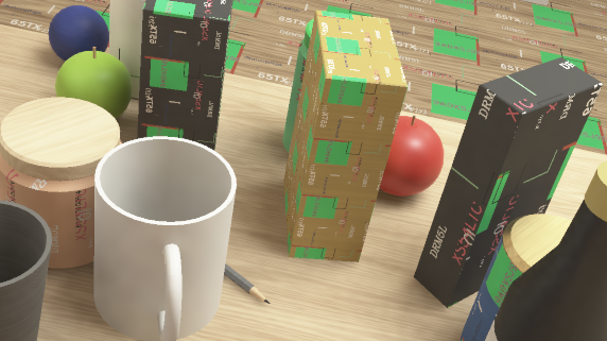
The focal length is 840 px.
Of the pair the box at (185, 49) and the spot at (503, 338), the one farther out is the box at (185, 49).
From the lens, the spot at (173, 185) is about 596 millimeters away.
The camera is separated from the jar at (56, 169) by 549 millimeters.
